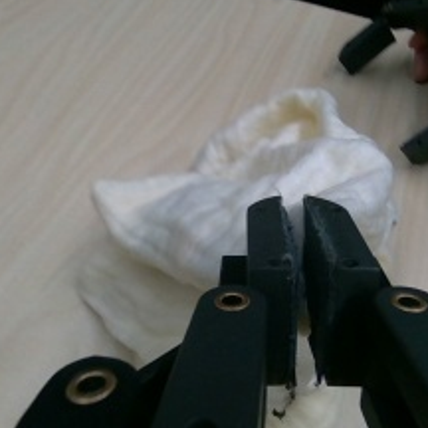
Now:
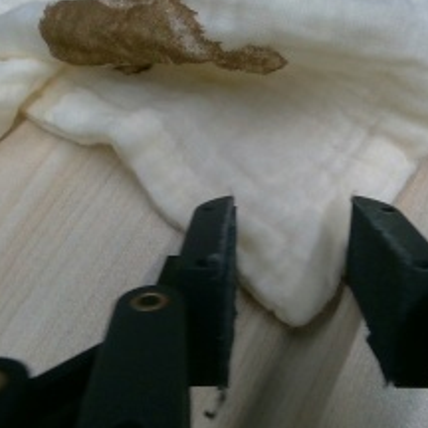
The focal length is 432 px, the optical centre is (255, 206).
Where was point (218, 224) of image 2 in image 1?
on the gripper
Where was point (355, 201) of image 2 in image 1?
on the gripper
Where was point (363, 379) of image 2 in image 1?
out of view
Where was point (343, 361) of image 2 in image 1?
out of view
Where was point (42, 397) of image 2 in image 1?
on the gripper
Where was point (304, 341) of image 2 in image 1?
out of view
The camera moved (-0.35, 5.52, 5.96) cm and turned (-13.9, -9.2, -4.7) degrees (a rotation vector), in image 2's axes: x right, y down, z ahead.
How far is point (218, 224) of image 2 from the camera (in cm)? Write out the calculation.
Match in image 1: it moves with the camera, so can't triangulate
Depth by eye ≈ 8.4 cm
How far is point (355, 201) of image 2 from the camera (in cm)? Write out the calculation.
Match in image 1: it moves with the camera, so can't triangulate
Depth by eye ≈ 9.2 cm
